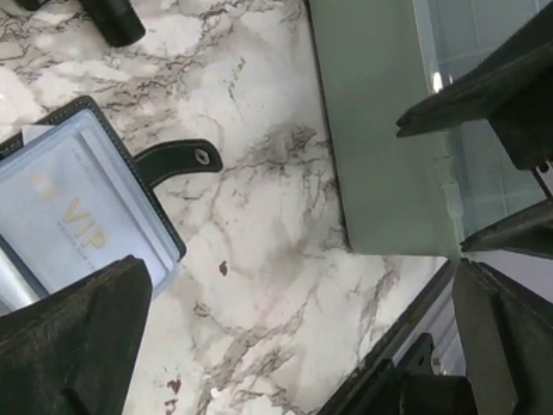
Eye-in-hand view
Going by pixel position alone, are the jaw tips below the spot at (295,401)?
no

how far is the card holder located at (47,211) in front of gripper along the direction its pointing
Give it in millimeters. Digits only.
71

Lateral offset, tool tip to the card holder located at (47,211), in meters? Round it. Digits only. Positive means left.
+0.11

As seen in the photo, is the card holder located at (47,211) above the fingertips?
yes

